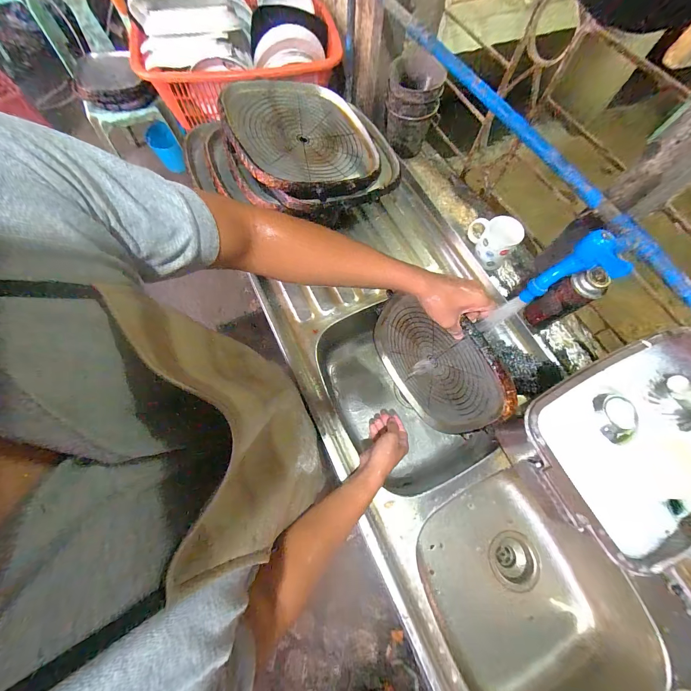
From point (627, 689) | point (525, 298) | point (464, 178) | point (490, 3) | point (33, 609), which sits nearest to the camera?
point (33, 609)

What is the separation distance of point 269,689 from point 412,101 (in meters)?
1.684

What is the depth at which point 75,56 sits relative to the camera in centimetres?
131.7

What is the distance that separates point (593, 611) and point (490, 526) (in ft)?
0.731

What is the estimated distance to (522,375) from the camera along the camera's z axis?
0.621m

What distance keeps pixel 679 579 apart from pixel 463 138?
1060mm

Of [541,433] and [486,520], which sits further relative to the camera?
[486,520]

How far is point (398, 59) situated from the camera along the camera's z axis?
74.1cm

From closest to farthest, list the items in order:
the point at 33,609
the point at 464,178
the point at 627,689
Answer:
the point at 33,609 < the point at 627,689 < the point at 464,178

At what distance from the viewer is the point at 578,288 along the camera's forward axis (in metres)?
0.566

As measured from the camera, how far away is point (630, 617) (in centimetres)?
55.5

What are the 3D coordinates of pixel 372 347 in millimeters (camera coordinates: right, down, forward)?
(71, 6, 792)

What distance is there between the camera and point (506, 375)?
0.469m

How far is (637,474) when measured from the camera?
0.440 meters

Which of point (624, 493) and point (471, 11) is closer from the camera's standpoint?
point (624, 493)

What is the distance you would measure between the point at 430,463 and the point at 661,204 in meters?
0.638

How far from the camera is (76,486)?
154 mm

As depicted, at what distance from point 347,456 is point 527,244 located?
0.651 m

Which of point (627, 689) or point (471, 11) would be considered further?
point (471, 11)

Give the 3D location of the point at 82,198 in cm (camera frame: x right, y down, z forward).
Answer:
(-18.9, -10.6, 21.6)

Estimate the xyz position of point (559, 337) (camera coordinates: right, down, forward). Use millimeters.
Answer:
(487, -17, 683)

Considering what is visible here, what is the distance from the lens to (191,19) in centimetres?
67.5

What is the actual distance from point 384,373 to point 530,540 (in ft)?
1.615
